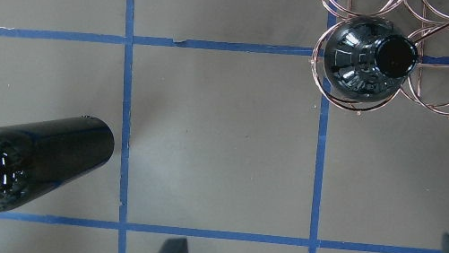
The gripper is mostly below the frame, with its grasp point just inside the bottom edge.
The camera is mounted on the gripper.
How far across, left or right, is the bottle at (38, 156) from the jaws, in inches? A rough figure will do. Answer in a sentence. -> Compared with the fingertips, the bottle at (38, 156) sits off to the side by 9 inches left.
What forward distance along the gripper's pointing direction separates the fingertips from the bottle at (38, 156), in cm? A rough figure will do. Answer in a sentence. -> The remaining forward travel before the fingers are even with the bottle at (38, 156) is 20 centimeters.
